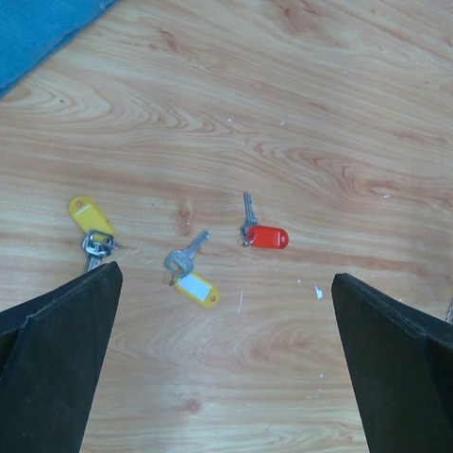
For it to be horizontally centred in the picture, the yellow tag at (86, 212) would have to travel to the right.
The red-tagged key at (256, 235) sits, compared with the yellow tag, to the right in the photo.
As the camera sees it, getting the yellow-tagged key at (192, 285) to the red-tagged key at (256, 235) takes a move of 6.2 cm to the right, 4.6 cm up and 3.1 cm forward.
